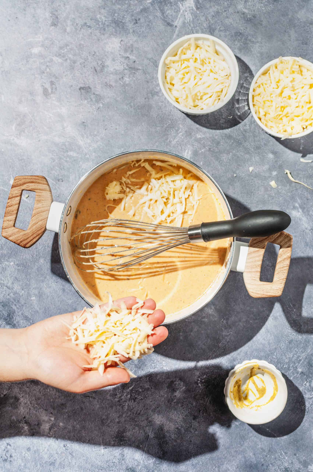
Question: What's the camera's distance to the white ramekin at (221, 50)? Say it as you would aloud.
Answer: sixty-nine centimetres

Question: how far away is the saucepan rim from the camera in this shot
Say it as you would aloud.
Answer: sixty-three centimetres

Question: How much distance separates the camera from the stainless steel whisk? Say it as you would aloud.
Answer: sixty-six centimetres

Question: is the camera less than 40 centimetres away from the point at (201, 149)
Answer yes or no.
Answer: no

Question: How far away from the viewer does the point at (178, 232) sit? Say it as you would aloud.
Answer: sixty-four centimetres

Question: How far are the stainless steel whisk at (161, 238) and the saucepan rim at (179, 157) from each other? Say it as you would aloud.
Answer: eleven centimetres

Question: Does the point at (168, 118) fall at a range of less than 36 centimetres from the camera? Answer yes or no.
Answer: no

